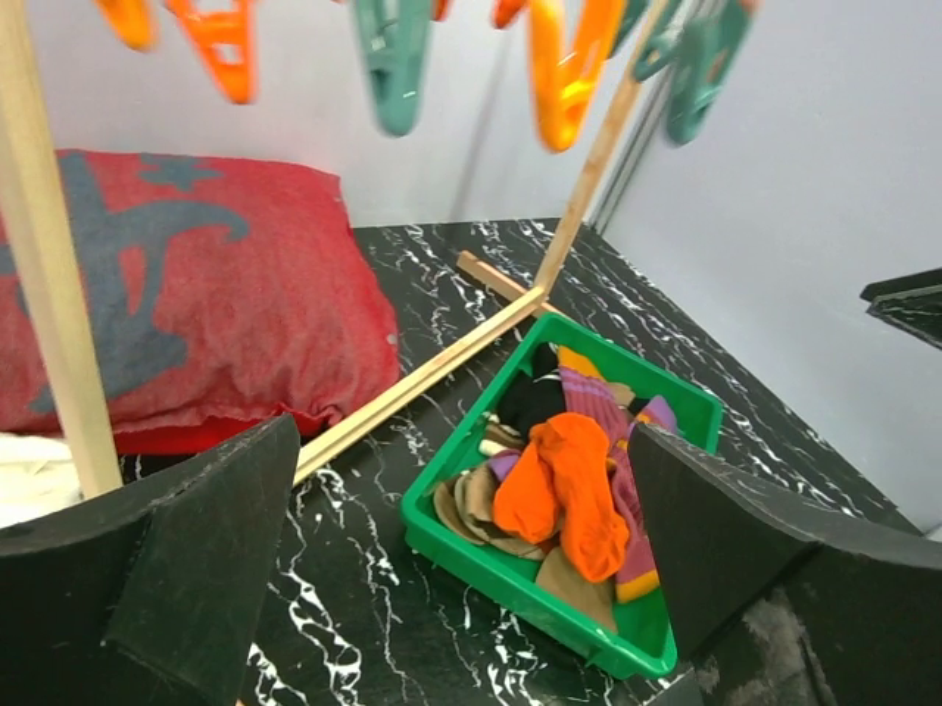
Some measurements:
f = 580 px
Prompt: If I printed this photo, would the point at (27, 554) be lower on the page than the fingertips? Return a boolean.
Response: True.

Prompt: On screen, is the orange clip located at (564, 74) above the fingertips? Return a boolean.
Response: True.

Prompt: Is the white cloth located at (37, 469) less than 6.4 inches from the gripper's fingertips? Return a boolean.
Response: false

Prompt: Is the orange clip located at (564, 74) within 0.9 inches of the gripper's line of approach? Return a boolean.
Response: false

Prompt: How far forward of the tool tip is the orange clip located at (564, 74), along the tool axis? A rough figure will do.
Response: The orange clip located at (564, 74) lies ahead of the gripper tips, along the gripper axis, by 5 inches.

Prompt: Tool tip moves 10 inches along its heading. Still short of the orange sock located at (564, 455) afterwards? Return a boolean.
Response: false

